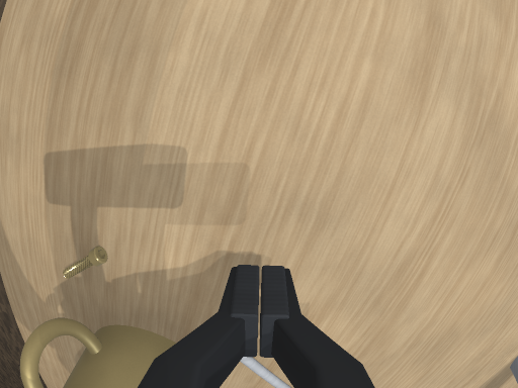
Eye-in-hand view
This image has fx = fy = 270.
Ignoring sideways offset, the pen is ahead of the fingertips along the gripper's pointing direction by 0.009 metres.
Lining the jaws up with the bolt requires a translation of 0.083 metres left and 0.001 metres up.
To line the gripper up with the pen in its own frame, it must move 0.083 metres down.
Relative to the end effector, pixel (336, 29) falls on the right.
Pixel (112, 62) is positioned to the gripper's left.
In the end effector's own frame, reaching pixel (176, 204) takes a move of 0.036 metres left, 0.027 metres up and 0.020 metres forward.
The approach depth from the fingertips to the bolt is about 0.009 metres.
